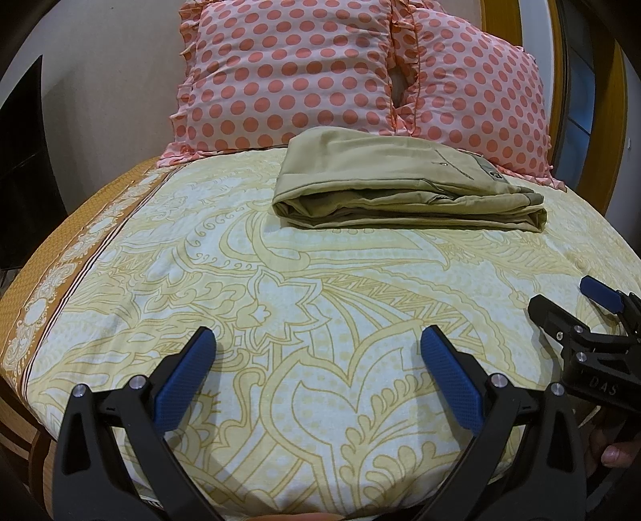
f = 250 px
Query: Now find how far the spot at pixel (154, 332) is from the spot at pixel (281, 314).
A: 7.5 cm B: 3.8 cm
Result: A
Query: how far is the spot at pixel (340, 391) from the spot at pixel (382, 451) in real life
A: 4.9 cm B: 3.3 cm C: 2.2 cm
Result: B
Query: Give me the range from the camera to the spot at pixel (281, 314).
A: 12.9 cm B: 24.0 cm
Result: A
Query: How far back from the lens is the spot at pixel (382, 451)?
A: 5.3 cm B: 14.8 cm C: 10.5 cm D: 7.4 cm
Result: D
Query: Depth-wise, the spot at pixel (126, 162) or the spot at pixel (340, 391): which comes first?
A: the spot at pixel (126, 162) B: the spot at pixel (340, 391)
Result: B
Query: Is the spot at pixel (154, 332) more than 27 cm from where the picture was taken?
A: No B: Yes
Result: A
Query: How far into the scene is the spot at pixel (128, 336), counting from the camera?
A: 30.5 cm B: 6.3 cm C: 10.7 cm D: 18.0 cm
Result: C
